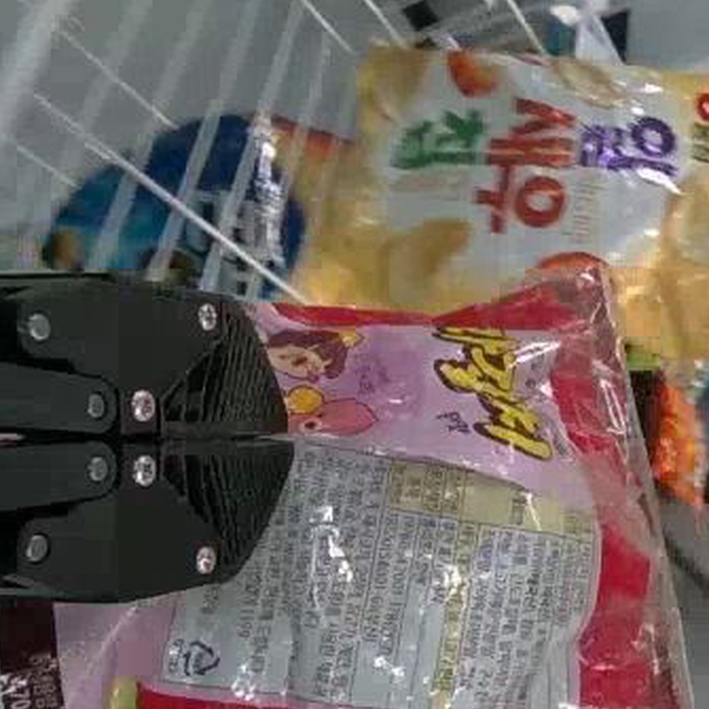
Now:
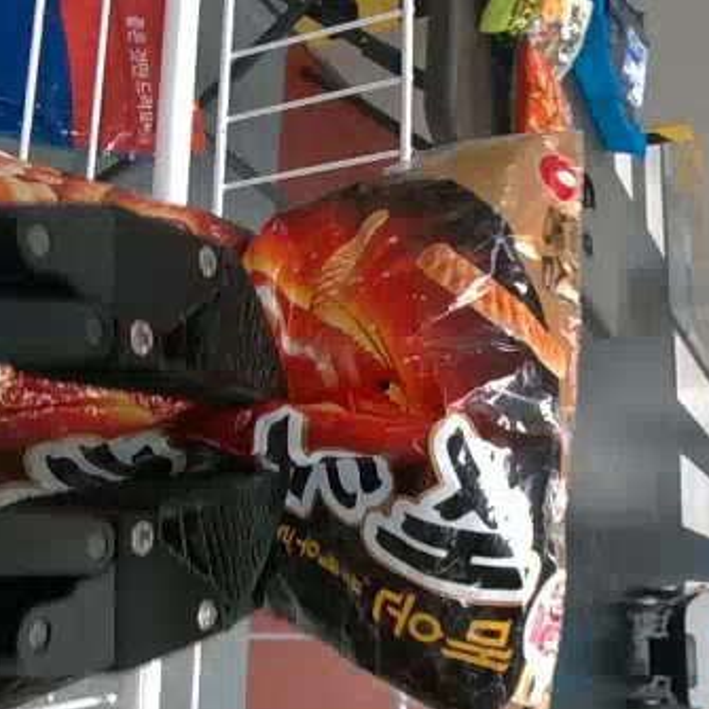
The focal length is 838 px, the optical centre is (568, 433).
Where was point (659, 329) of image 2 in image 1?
out of view
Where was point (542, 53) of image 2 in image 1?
[676, 383]
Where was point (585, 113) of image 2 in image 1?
out of view
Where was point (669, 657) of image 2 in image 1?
out of view
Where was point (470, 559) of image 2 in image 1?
out of view
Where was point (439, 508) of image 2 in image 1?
out of view
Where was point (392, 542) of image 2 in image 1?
out of view
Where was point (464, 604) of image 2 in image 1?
out of view
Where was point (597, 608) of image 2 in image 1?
out of view
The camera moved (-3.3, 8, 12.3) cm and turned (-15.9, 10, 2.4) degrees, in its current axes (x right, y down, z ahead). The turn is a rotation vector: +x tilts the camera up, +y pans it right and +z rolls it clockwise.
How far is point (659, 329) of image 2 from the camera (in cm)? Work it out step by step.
In image 1: out of view, so can't triangulate
Depth ≈ 526.7 cm
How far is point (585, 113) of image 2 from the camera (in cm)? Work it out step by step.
In image 1: out of view, so can't triangulate
Depth ≈ 152.0 cm
